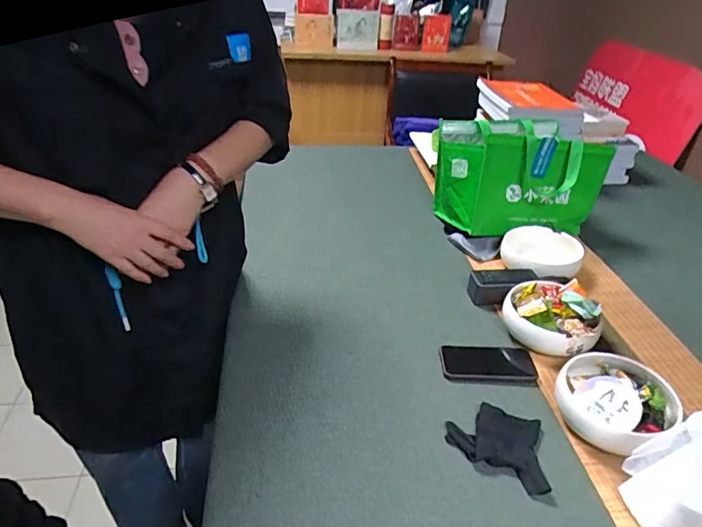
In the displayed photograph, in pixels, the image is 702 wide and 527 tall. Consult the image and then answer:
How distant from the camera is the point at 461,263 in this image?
108.2cm

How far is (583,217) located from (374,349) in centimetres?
62.8

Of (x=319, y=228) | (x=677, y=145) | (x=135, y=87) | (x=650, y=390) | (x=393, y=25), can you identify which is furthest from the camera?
(x=677, y=145)

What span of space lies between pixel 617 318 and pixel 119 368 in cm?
89.2

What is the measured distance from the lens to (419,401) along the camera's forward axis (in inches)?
29.82

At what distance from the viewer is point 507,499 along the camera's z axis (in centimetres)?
63.3

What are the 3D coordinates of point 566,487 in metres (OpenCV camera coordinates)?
(0.276, 0.288, 0.652)

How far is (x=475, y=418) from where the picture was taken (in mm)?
731

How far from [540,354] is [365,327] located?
0.966 ft

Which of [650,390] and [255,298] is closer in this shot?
[650,390]

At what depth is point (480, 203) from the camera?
42.67 inches

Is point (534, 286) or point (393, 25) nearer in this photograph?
point (534, 286)

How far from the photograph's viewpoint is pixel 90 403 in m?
0.915

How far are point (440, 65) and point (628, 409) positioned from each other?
5.975 ft

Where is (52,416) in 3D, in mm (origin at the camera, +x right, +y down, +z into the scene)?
(-544, 279, 925)

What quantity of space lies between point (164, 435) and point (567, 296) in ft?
2.549

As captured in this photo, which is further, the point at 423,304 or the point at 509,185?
the point at 509,185

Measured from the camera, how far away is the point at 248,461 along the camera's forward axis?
2.180 ft

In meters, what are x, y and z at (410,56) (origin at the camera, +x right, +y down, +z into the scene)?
(0.246, -0.847, 2.077)

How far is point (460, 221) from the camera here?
3.712 ft

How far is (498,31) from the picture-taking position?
2.565m

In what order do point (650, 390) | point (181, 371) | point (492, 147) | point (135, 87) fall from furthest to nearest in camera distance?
1. point (492, 147)
2. point (181, 371)
3. point (650, 390)
4. point (135, 87)

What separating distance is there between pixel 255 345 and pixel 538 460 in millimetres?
461
